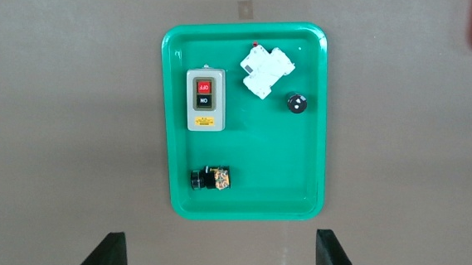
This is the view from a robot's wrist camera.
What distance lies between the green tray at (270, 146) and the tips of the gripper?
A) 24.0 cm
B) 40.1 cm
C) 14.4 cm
B) 40.1 cm
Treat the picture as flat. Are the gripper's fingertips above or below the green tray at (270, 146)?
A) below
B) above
A) below
